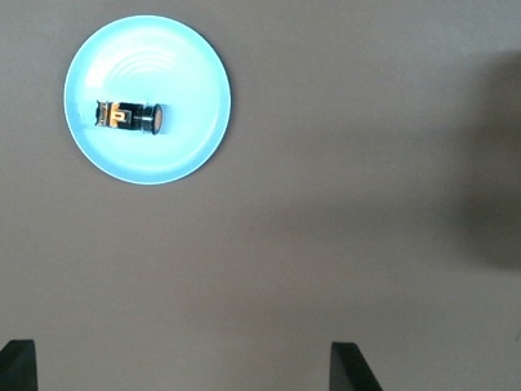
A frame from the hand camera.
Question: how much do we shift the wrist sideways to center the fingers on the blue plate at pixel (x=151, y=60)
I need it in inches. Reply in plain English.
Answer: From here, 2.4 in to the left.

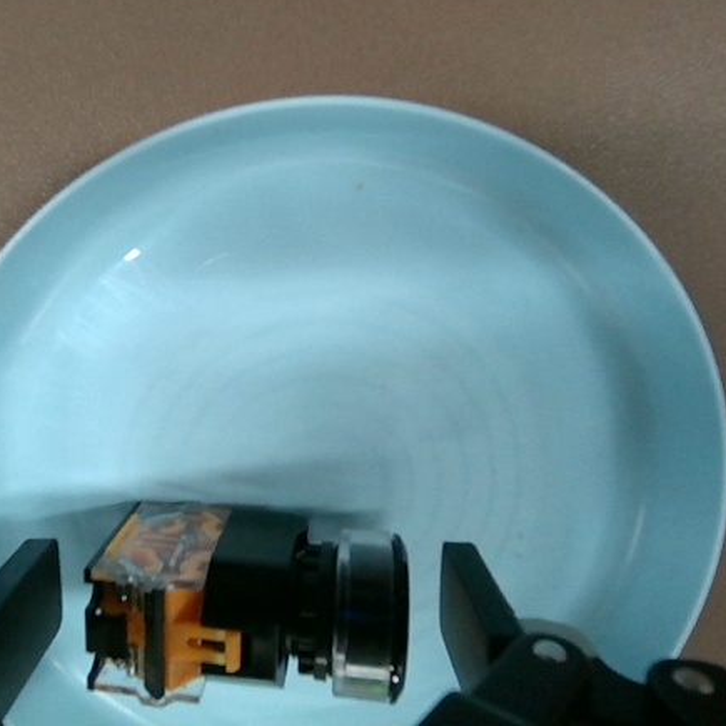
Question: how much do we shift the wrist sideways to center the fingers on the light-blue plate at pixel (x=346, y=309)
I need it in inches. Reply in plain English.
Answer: From here, 0.9 in to the right.

